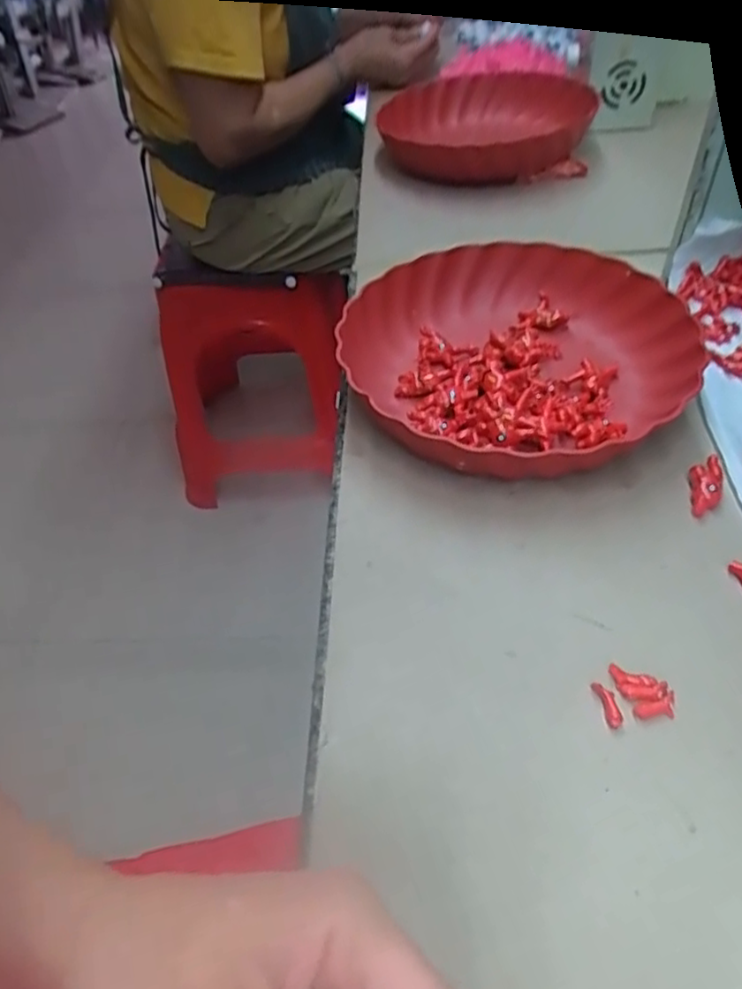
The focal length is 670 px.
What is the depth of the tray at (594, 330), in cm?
48.6
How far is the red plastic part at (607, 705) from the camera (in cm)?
32.8
